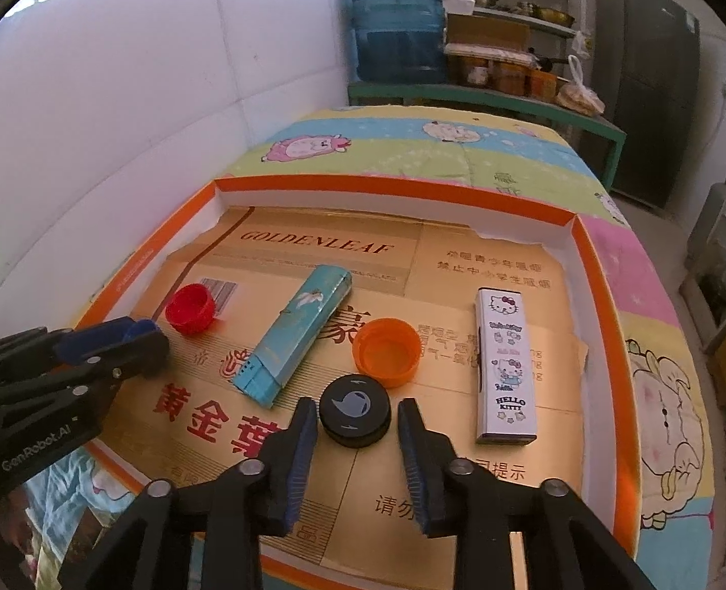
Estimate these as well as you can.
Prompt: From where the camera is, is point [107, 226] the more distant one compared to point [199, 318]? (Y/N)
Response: Y

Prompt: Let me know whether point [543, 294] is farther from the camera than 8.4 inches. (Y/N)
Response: N

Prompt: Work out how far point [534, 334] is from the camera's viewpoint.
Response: 5.8 inches

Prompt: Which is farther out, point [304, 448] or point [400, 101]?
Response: Point [400, 101]

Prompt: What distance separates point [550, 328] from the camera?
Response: 5.9 inches

